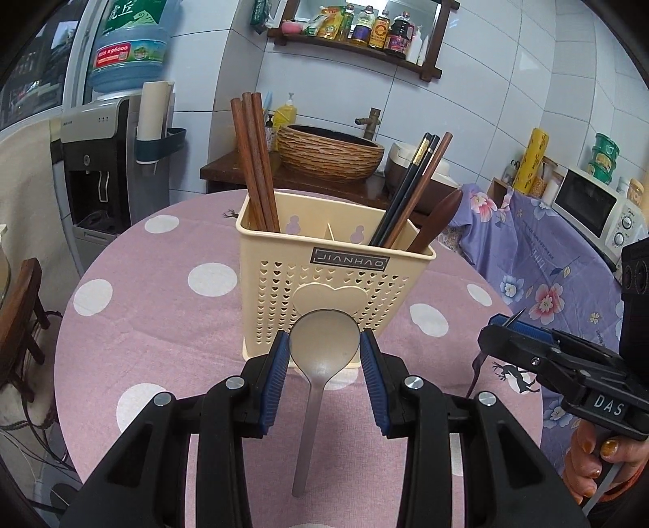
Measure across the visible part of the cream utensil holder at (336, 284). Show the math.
True size ≈ 13.5 cm
Opposite edges: (240, 275), (430, 262)
Size in pixels = sqrt((430 - 240)^2 + (275 - 262)^2) = 190 px
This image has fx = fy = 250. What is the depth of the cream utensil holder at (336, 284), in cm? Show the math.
Depth = focal length * true size / size in pixels = 250 * 13.5 / 190 = 17.8 cm
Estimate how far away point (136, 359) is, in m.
0.192
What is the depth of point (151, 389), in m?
0.176
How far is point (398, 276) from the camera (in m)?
0.177
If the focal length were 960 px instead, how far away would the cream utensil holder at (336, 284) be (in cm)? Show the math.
Depth = focal length * true size / size in pixels = 960 * 13.5 / 190 = 68.2 cm
